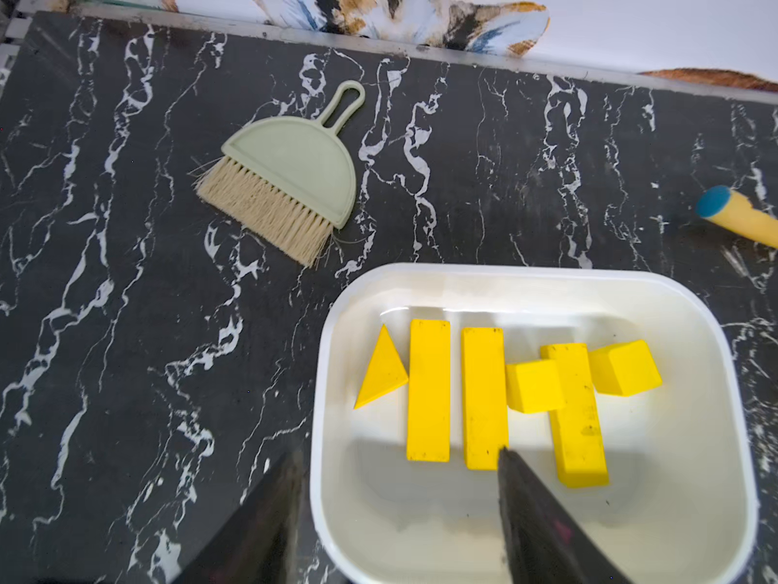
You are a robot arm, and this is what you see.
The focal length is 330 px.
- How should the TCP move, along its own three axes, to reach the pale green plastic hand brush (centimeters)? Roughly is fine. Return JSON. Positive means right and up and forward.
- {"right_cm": -10, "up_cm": 4, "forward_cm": 21}
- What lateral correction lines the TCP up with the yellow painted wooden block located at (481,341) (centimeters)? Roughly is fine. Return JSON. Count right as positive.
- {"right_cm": 6}
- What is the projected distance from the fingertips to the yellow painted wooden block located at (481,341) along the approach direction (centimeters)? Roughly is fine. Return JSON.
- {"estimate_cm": 13}
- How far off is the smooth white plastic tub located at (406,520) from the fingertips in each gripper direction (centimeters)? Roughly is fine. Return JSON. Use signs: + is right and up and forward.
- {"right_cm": 0, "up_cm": -14, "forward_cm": 7}
